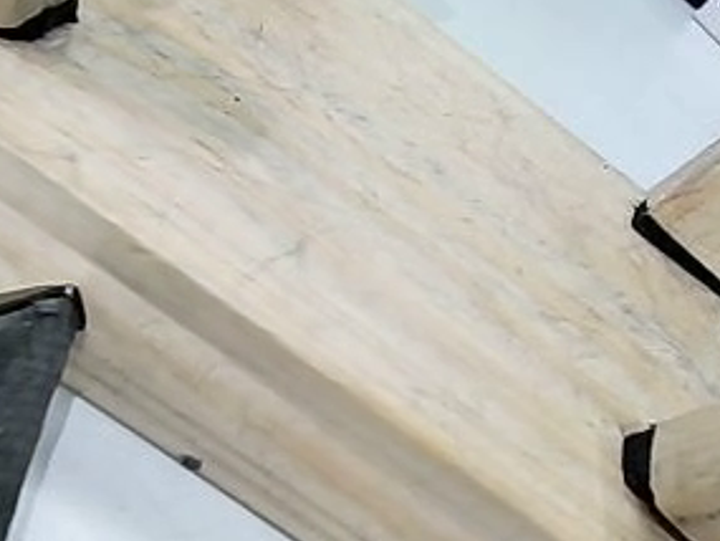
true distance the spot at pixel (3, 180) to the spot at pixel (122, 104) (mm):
21
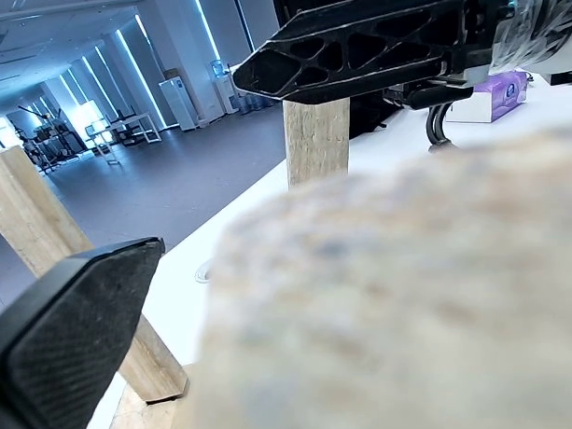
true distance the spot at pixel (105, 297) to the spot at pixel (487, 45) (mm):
147
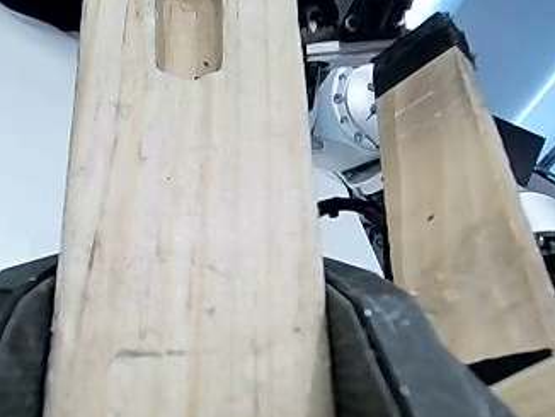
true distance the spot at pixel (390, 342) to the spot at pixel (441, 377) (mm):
7
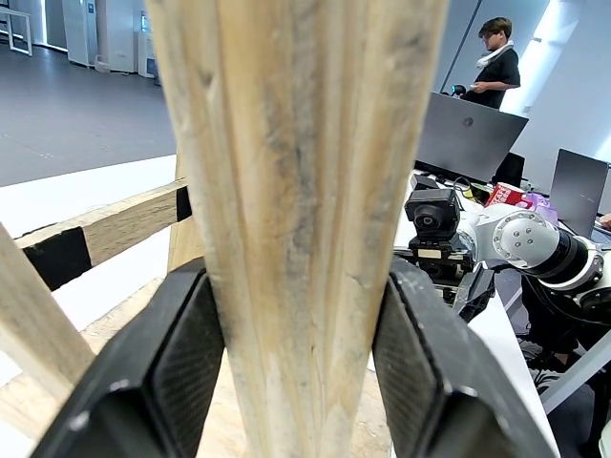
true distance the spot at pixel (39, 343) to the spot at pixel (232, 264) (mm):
98
